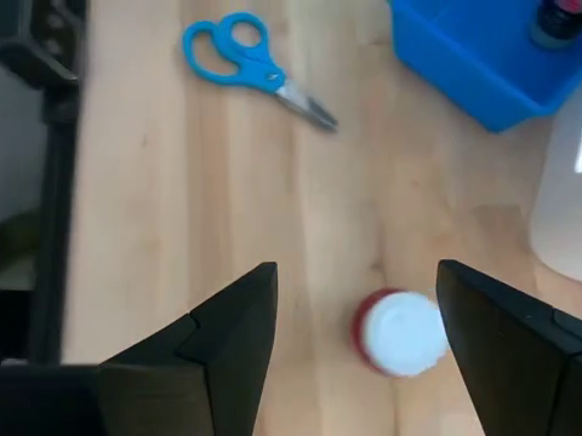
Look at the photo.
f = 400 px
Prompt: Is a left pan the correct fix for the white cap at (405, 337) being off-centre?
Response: no

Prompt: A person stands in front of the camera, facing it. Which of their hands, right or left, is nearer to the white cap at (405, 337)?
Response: left

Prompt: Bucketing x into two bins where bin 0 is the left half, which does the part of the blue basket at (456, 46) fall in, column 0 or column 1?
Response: column 1

